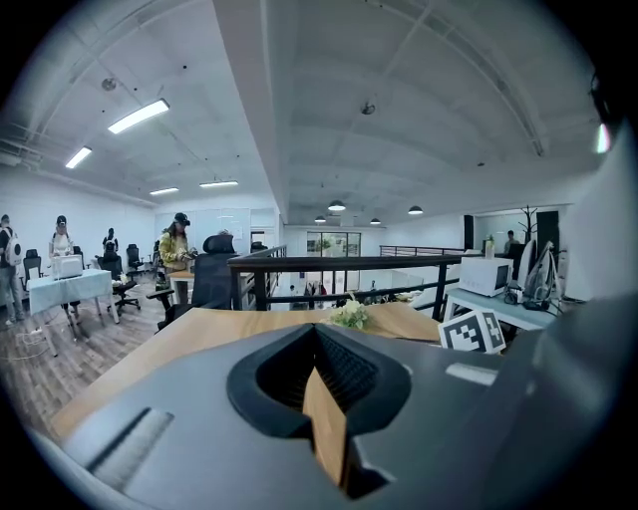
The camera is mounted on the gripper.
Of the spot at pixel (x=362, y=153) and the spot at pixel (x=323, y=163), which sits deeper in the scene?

The spot at pixel (x=323, y=163)

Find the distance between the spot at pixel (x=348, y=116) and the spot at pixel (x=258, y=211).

4.30 metres

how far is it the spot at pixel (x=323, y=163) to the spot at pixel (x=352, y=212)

3.49 metres

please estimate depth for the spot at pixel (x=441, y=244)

4.88 metres

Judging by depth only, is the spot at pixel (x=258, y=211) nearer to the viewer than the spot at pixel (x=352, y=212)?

Yes

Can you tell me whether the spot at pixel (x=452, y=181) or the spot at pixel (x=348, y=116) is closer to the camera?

The spot at pixel (x=348, y=116)

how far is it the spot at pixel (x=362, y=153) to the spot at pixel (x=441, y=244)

4.45 metres

